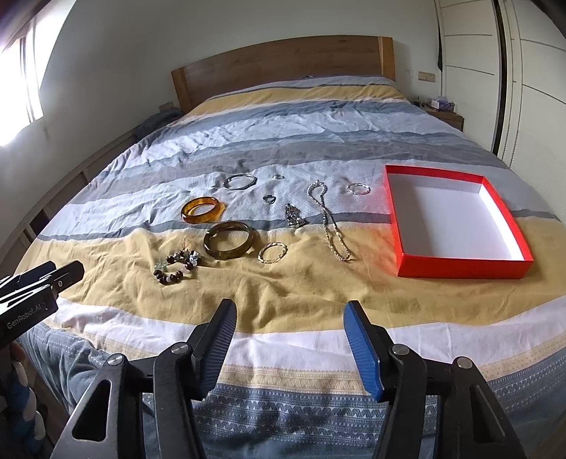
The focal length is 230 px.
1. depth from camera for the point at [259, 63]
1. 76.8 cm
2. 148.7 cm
2
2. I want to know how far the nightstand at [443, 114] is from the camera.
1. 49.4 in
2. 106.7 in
1
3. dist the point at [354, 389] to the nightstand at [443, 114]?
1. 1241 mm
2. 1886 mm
2
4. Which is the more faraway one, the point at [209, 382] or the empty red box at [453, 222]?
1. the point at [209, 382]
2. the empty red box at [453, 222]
2
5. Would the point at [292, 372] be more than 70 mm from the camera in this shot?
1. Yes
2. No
1
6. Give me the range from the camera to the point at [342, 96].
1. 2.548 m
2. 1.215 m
2
